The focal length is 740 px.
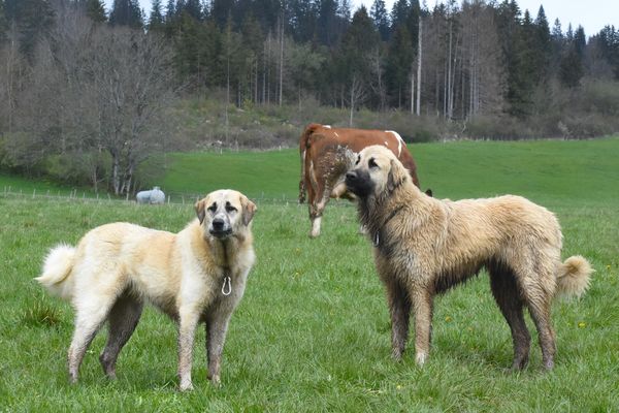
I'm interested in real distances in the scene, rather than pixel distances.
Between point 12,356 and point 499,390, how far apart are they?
4432 mm

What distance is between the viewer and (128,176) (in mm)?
50938

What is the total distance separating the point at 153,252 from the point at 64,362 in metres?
1.42

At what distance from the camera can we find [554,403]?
5527mm

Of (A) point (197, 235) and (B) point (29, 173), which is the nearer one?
(A) point (197, 235)

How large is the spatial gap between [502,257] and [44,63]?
67501mm

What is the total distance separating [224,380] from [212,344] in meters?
0.33

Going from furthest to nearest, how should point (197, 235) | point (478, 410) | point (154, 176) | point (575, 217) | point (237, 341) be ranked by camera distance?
point (154, 176), point (575, 217), point (237, 341), point (197, 235), point (478, 410)

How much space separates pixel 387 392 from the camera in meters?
5.62

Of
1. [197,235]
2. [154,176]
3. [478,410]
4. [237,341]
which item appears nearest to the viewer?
[478,410]

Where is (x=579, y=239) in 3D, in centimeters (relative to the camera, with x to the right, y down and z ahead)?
(549, 66, 1496)

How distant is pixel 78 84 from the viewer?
55906 mm

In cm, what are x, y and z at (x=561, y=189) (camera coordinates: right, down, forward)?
(1915, -129, 5581)

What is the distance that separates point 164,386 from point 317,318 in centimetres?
287

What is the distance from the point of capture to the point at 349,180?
283 inches

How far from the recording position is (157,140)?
5034cm

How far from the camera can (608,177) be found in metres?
60.8

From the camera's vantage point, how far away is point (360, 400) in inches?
217

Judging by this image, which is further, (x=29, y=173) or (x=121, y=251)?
(x=29, y=173)

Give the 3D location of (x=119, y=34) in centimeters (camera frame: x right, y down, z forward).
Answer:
(-1531, -1382, 5912)

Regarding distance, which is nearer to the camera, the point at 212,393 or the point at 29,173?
the point at 212,393

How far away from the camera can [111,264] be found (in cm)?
648

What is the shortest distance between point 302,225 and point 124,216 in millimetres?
4235
